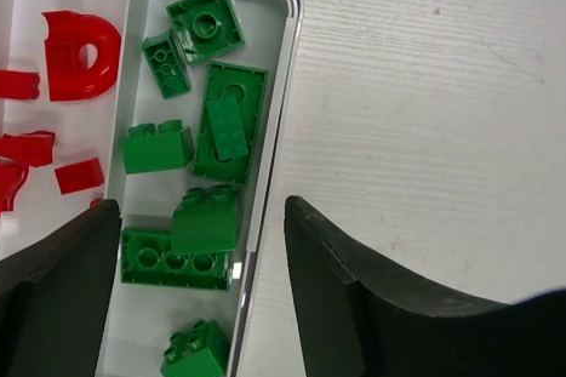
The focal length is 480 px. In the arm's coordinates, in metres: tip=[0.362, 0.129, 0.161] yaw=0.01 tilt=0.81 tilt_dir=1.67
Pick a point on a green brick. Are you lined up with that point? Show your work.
Green brick: at (149, 149)
Where the gripper would land if it went straight down: (228, 168)
Error right in the picture ~ -0.039 m
Error up in the picture ~ 0.012 m
Picture right, in the arm's axes = (cos(yaw), sin(yaw)) = (cos(0.01), sin(0.01)) = (1.000, 0.010)
Picture up, in the arm's axes = (-sin(yaw), cos(yaw)) = (-0.010, 1.000)
Move = error right * picture right + error up * picture up = -0.039 * (1.000, 0.010) + 0.012 * (-0.010, 1.000) = (-0.039, 0.012) m
New position = tip + move = (0.362, 0.129) + (-0.039, 0.012) = (0.323, 0.141) m
Distance to move = sqrt((-0.039)**2 + 0.012**2) = 0.041 m
Lined up (within 0.02 m)? 0.041 >= 0.02, so no
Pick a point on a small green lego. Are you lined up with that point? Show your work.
Small green lego: at (206, 216)
Where the gripper would land if it went straight down: (228, 168)
Error right in the picture ~ -0.009 m
Error up in the picture ~ -0.021 m
Picture right, in the arm's axes = (cos(yaw), sin(yaw)) = (cos(0.01), sin(0.01)) = (1.000, 0.010)
Picture up, in the arm's axes = (-sin(yaw), cos(yaw)) = (-0.010, 1.000)
Move = error right * picture right + error up * picture up = -0.009 * (1.000, 0.010) + (-0.021) * (-0.010, 1.000) = (-0.009, -0.021) m
New position = tip + move = (0.362, 0.129) + (-0.009, -0.021) = (0.353, 0.108) m
Distance to move = sqrt((-0.009)**2 + (-0.021)**2) = 0.023 m
Lined up (within 0.02 m)? 0.023 >= 0.02, so no
